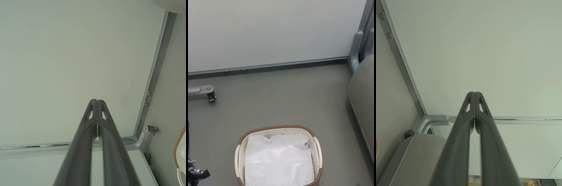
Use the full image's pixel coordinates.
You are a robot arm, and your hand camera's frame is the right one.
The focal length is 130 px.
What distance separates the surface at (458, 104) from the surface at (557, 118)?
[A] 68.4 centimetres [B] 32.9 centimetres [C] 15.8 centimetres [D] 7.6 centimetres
A
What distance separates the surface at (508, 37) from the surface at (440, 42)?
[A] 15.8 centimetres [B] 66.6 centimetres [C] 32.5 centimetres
C
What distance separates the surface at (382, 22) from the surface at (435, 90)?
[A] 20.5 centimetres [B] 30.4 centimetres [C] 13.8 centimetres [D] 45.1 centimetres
D
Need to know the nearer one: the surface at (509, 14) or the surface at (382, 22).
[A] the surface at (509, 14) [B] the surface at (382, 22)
A
